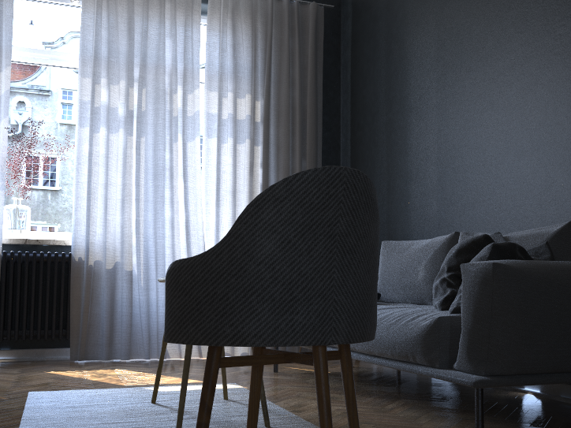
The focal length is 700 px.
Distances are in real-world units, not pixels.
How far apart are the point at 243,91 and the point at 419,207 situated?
1732 millimetres

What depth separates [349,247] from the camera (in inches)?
71.5

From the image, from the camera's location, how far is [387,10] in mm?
5051

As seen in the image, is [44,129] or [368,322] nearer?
[368,322]

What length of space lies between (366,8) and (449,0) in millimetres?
1303

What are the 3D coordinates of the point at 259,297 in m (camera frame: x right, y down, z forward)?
(-0.06, 0.21, 1.74)

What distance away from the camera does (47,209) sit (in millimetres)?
5255

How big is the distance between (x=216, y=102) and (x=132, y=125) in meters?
0.66

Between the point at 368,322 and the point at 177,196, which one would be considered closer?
the point at 368,322

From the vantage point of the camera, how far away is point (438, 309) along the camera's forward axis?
2.68 metres

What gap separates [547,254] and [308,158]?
118 inches

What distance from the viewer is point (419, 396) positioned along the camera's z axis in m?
3.23

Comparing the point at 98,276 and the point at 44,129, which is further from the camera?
the point at 44,129

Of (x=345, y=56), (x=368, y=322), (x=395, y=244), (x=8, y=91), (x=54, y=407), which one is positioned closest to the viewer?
(x=368, y=322)

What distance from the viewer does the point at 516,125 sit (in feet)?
11.5

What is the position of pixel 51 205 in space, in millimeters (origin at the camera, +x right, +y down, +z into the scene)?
(-1713, -62, 5267)

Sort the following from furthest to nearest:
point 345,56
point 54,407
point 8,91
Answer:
point 345,56
point 8,91
point 54,407

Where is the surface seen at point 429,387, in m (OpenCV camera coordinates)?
(0.74, 0.89, 3.52)

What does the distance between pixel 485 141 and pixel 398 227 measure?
112 centimetres

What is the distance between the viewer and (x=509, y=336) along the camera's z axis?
2162 millimetres

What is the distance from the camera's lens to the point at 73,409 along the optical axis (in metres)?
2.90

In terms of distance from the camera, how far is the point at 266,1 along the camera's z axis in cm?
552

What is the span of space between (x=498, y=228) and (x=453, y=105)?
2.90ft
